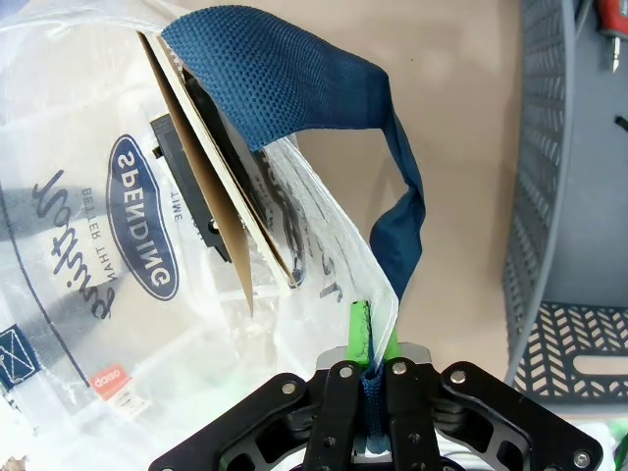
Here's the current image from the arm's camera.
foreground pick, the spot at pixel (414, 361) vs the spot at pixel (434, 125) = spot at pixel (414, 361)
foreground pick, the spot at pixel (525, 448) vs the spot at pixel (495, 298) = spot at pixel (525, 448)
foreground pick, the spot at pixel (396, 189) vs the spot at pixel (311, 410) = spot at pixel (311, 410)
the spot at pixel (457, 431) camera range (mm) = 92
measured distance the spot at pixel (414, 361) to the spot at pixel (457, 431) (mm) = 28
